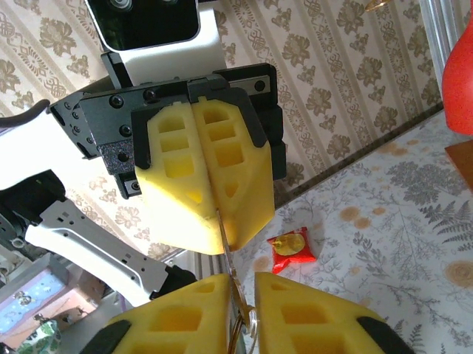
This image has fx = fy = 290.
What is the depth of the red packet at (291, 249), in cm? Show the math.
True span: about 6.9 cm
Opposite edges: (273, 255), (308, 244)
Span in pixels = sqrt((308 - 273)^2 + (255 - 244)^2) = 37 px
Depth = focal length * true span / span in pixels = 290 * 6.9 / 37 = 54.1 cm
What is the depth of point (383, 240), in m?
0.480
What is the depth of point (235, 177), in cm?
10.0
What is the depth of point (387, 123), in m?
0.762
